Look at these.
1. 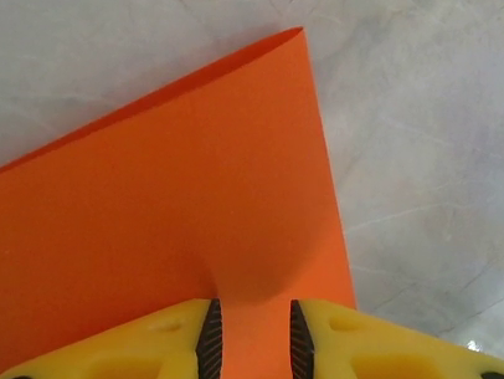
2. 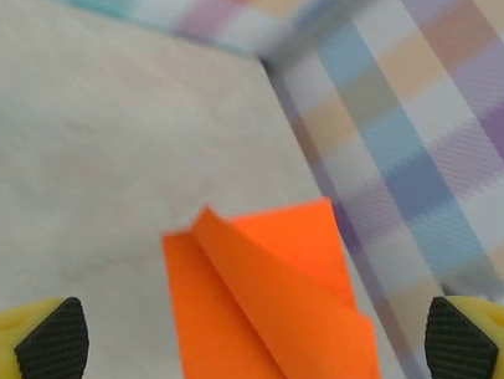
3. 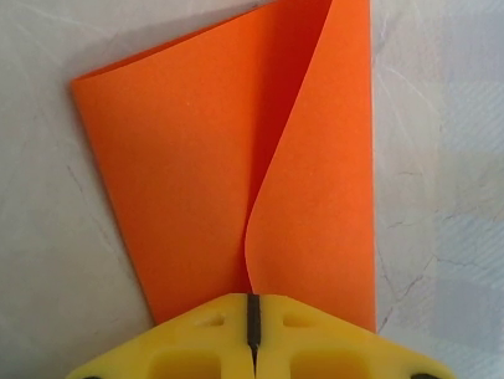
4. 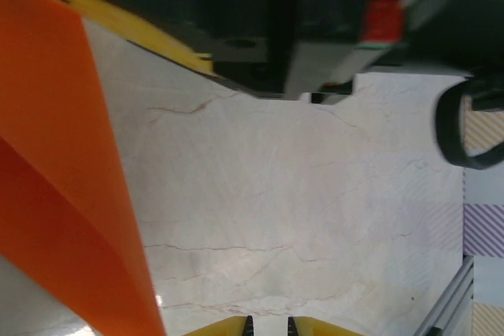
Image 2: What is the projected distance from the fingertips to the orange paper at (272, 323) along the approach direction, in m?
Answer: 0.099 m.
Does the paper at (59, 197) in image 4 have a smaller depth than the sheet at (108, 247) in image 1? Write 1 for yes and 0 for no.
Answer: 0
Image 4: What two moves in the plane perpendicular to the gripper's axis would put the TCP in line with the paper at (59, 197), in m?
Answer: 0.062 m to the left / 0.032 m up.
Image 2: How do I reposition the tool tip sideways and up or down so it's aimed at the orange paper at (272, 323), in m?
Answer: 0.009 m to the right / 0.106 m down.
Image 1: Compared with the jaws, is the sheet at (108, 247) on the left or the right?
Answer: Left.
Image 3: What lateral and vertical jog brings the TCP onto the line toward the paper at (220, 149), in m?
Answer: 0.006 m to the left / 0.032 m up.
